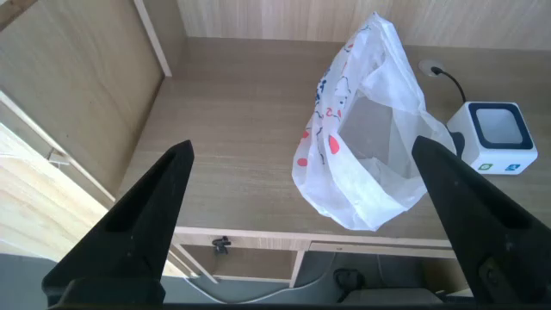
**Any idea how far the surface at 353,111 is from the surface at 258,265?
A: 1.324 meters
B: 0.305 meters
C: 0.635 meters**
C

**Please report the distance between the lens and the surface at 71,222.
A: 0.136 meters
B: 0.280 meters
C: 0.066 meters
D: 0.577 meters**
D

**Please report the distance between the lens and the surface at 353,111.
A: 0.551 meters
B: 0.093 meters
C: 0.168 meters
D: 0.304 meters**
A

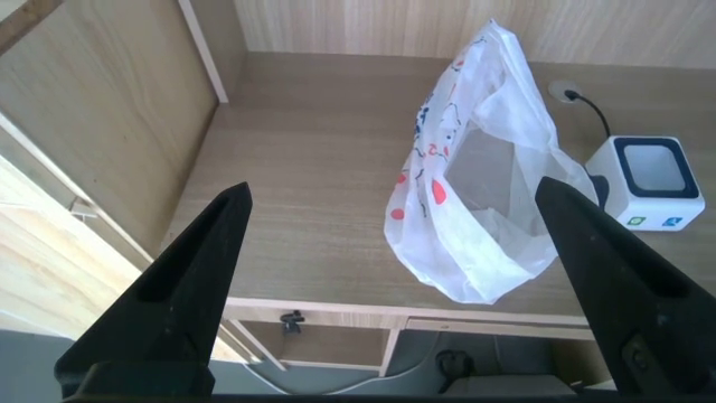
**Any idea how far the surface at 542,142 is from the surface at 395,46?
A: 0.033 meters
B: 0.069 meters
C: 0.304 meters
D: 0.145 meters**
C

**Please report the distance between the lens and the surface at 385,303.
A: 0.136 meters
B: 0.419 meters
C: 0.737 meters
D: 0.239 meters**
B

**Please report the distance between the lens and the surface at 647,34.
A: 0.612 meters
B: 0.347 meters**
A

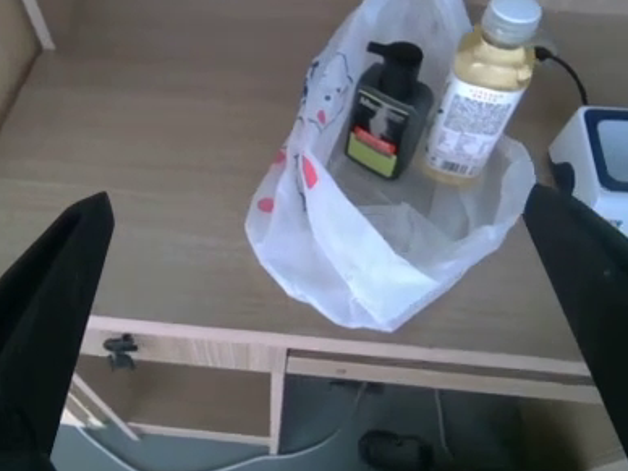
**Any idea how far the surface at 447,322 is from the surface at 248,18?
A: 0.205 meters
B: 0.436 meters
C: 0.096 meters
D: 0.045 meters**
B

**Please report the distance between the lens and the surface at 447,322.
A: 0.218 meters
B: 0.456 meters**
B

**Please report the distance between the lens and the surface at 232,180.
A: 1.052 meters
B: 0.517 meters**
B

